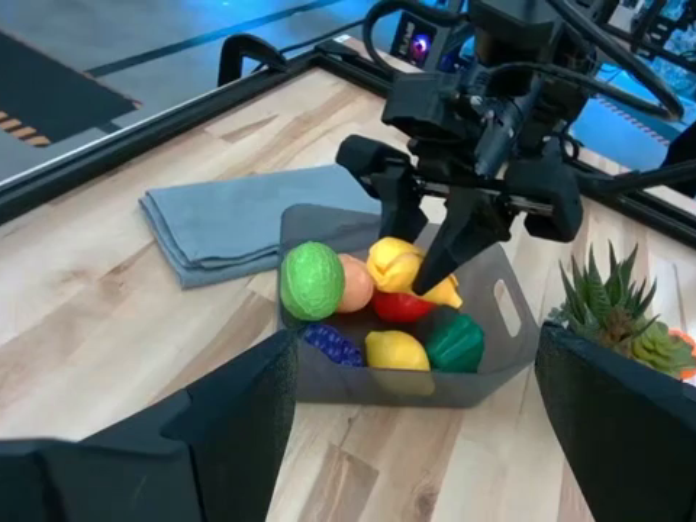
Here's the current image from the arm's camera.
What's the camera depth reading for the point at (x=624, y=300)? Roughly 36.3 centimetres
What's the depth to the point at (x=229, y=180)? Roughly 48.9 centimetres
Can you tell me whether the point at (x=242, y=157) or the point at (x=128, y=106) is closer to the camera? The point at (x=242, y=157)
